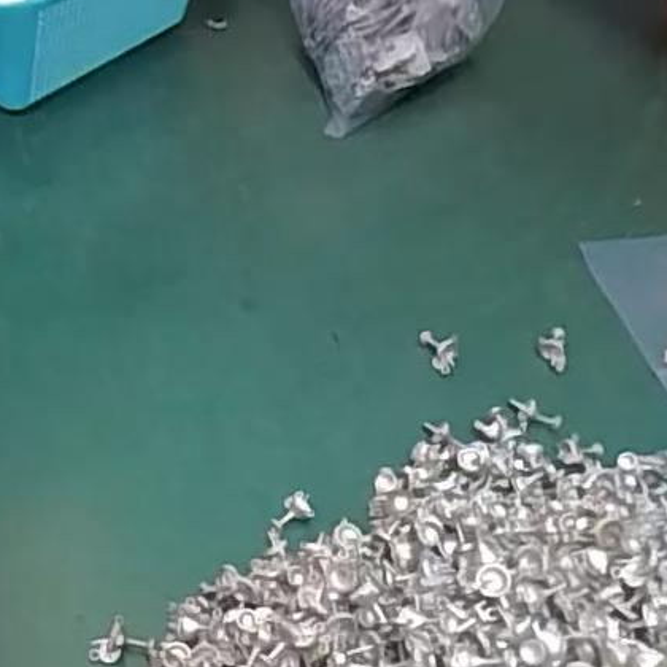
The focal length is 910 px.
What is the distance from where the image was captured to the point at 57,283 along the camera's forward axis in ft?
1.255

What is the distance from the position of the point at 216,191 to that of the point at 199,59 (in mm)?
127

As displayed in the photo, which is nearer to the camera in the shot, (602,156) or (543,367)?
(543,367)

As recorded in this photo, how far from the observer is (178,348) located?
0.369 metres

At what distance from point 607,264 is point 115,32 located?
0.268m

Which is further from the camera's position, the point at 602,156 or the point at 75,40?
the point at 602,156

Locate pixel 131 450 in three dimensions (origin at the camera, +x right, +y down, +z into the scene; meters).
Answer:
(-0.076, 0.044, 0.331)

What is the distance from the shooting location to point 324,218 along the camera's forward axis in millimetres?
439

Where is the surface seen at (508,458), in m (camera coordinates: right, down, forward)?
(0.062, 0.047, 0.343)

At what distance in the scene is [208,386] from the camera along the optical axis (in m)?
0.360

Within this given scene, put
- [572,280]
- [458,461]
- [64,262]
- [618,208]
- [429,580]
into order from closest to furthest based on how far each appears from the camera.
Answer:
[429,580], [458,461], [64,262], [572,280], [618,208]

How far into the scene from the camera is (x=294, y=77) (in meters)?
0.510

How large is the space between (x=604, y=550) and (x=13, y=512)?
0.628ft

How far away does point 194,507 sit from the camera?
0.324 metres

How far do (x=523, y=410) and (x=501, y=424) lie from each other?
1.7 centimetres

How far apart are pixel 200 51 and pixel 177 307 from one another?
20.6 centimetres

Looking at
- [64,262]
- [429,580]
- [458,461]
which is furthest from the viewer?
[64,262]

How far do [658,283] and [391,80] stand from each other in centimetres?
17.0

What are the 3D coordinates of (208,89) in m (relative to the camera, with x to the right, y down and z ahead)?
(-0.070, -0.130, 0.508)

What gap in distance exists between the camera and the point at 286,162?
18.26 inches

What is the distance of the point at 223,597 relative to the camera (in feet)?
0.909

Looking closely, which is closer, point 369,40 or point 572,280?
point 572,280

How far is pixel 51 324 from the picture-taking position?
0.367 metres
